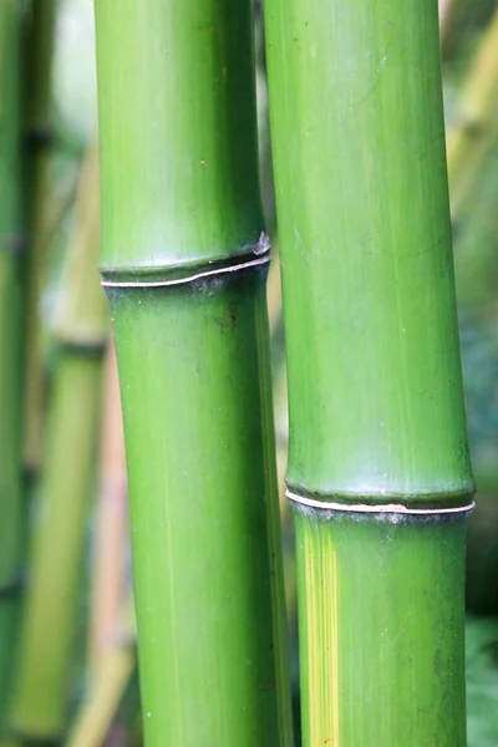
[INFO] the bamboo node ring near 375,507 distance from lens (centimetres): 58.4
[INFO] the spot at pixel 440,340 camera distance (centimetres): 57.8
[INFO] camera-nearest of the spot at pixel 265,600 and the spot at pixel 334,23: spot at pixel 334,23
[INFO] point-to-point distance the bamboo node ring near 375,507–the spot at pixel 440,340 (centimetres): 7.7
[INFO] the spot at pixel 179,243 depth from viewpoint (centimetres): 62.3
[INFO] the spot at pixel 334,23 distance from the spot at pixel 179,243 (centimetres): 12.7
